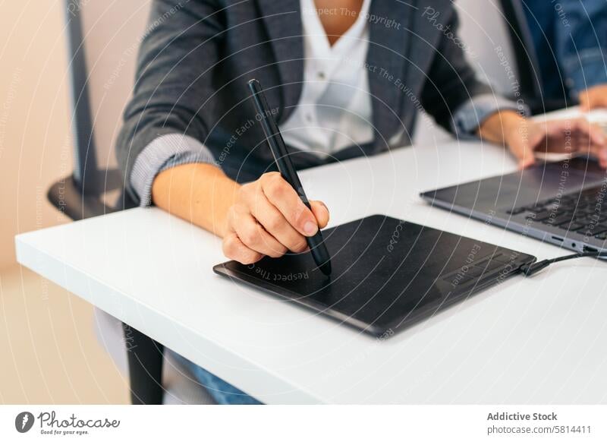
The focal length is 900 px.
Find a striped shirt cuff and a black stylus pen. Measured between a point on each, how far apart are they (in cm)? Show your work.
Striped shirt cuff: at (165, 160), depth ~ 83.7 cm
Black stylus pen: at (287, 170), depth ~ 68.1 cm
Gap in the image plane ~ 11.7 cm
Depth gap = 83.7 - 68.1 = 15.6 cm
Total distance = sqrt(gap in the image plane**2 + depth gap**2) = sqrt(11.7**2 + 15.6**2) = 19.5 cm
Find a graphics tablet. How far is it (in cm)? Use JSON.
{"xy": [384, 274], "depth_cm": 65.5}
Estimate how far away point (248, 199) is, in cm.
69.5
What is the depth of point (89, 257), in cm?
71.8
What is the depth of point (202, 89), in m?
0.948
